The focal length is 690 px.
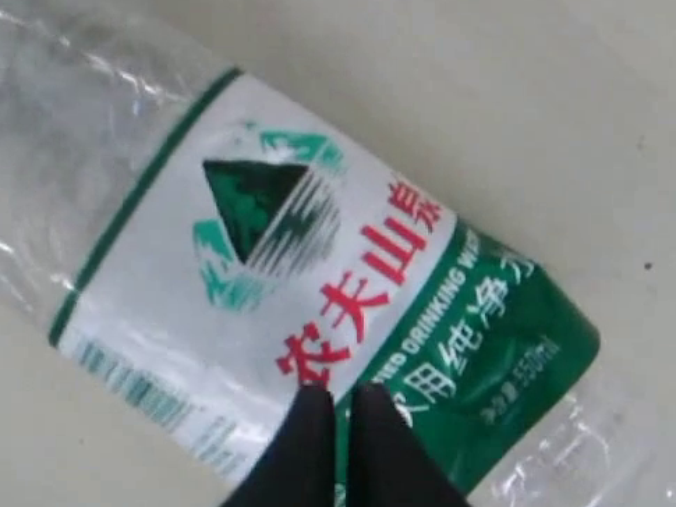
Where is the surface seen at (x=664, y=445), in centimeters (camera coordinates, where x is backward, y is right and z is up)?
(-17.1, 8.1, -4.7)

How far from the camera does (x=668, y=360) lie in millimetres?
165

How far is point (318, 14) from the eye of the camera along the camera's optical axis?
0.160m

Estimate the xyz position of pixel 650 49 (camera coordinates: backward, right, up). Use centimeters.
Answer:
(-14.8, 6.7, 4.4)

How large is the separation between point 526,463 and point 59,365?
13.5cm

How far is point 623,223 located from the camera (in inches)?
6.25

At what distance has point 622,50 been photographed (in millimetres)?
149

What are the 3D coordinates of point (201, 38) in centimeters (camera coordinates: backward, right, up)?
(-16.8, -3.3, 5.2)

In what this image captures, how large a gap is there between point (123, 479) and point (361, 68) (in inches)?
5.53

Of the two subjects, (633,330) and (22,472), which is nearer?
(633,330)

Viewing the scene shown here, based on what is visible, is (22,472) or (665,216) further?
(22,472)

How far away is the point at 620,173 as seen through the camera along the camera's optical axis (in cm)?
15.6

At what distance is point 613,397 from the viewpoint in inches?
6.71

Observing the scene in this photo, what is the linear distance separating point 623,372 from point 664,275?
2.6cm

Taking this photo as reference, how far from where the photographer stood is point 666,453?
171 mm

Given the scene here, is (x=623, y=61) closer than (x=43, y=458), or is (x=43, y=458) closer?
(x=623, y=61)

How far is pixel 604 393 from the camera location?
0.560 feet

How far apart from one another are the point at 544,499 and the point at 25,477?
0.156m

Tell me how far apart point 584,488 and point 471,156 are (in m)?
0.091

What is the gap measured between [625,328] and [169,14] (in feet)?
0.438

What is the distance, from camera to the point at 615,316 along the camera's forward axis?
165 mm
